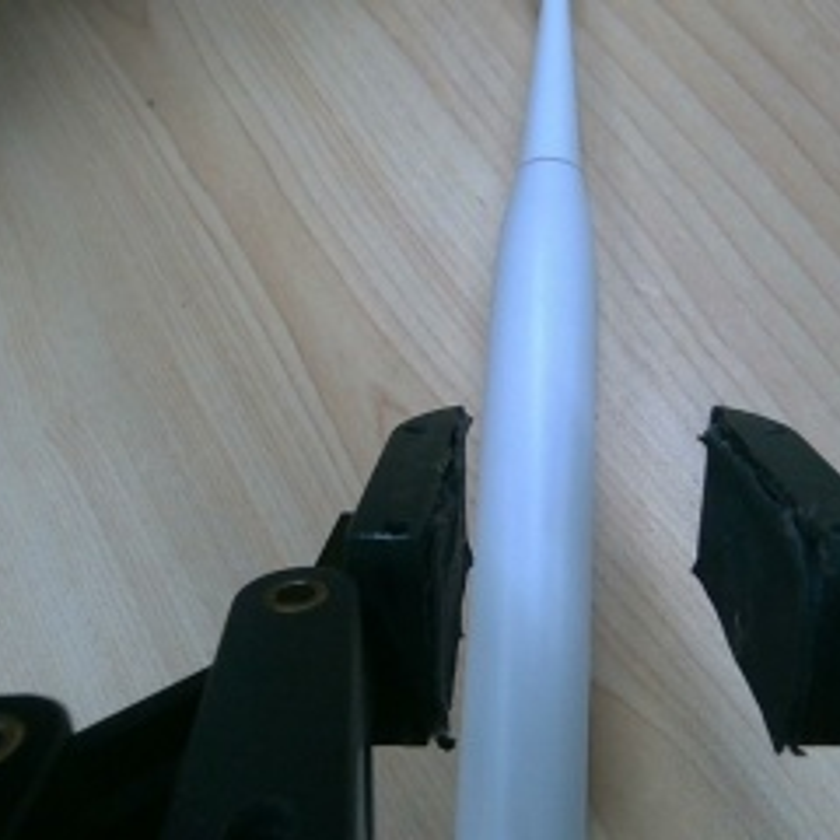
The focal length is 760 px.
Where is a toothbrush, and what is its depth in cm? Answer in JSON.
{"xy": [523, 778], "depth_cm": 14.2}
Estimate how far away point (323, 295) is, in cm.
19.3
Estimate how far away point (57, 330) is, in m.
0.20
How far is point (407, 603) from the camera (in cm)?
7.4
